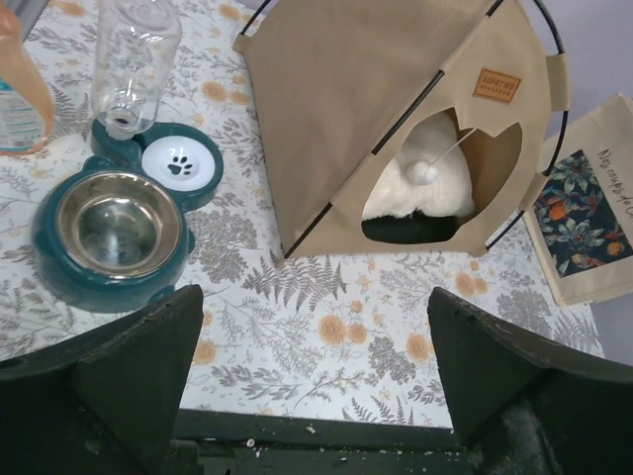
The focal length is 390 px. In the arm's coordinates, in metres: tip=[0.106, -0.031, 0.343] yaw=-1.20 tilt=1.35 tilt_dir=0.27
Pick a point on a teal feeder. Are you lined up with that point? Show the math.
Teal feeder: pixel (113, 237)
Spot straight below the gripper: (181, 380)
Offset right in the image ≈ -0.100 m
Offset up in the image ≈ 0.138 m
Image right, in the arm's axes = (cos(yaw), sin(yaw)) = (cos(-1.20), sin(-1.20)) = (0.362, -0.932)
Image up, in the arm's axes = (-sin(yaw), cos(yaw)) = (0.932, 0.362)
Move = offset right × image right + offset up × image up = -0.100 × (0.362, -0.932) + 0.138 × (0.932, 0.362) = (0.092, 0.143) m
New position = tip + move = (0.106, -0.031) + (0.092, 0.143) = (0.198, 0.112) m
Length of the move = √(0.092² + 0.143²) = 0.170 m
Lined up (within 0.02 m)? 0.170 ≥ 0.02, so no
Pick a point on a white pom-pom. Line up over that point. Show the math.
White pom-pom: pixel (420, 173)
Spot straight below the gripper: (181, 380)
Offset right in the image ≈ 0.261 m
Offset up in the image ≈ 0.279 m
Image right, in the arm's axes = (cos(yaw), sin(yaw)) = (cos(-1.20), sin(-1.20)) = (0.362, -0.932)
Image up, in the arm's axes = (-sin(yaw), cos(yaw)) = (0.932, 0.362)
Move = offset right × image right + offset up × image up = 0.261 × (0.362, -0.932) + 0.279 × (0.932, 0.362) = (0.355, -0.142) m
New position = tip + move = (0.106, -0.031) + (0.355, -0.142) = (0.461, -0.173) m
Length of the move = √(0.355² + (-0.142)²) = 0.382 m
Lined up to begin with (within 0.02 m)? 0.382 ≥ 0.02, so no
